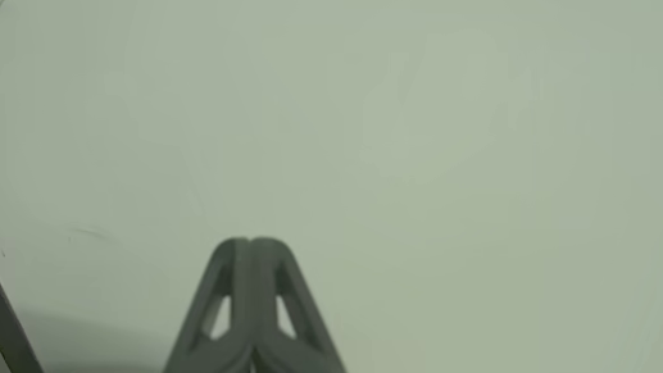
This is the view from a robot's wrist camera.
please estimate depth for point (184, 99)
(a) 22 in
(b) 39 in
a
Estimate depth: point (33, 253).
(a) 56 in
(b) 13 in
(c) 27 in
c
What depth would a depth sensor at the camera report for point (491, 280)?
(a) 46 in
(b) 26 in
b
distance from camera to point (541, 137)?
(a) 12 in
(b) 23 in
b
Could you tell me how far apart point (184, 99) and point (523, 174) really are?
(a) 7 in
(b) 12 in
b
